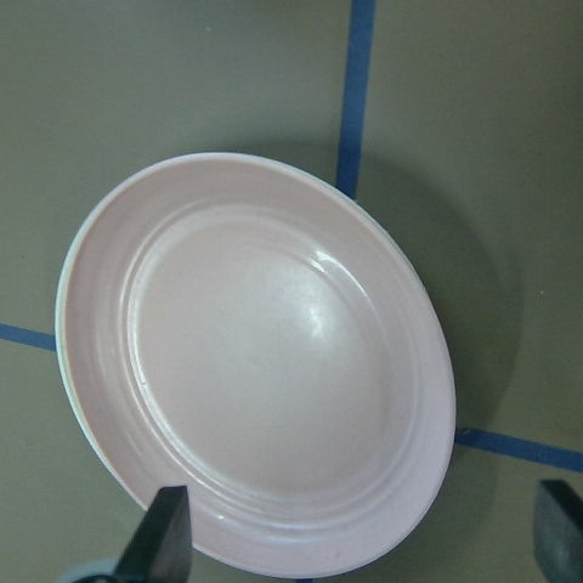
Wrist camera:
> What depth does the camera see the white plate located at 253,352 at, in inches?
11.0 in.
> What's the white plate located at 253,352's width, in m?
0.200 m.
